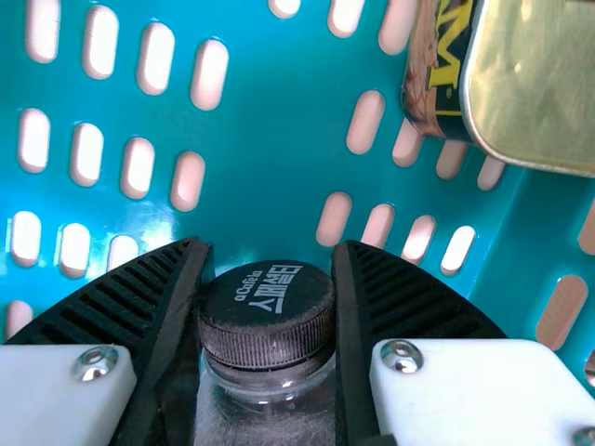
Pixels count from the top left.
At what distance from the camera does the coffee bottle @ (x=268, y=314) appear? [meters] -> About 0.098 m.
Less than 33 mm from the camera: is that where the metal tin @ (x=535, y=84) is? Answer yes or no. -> No.
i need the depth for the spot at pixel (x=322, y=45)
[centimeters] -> About 12.1 cm.
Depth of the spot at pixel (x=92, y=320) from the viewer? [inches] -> About 3.2 in.
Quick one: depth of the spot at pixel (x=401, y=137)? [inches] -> About 5.2 in.
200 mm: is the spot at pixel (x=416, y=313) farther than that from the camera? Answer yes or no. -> No.
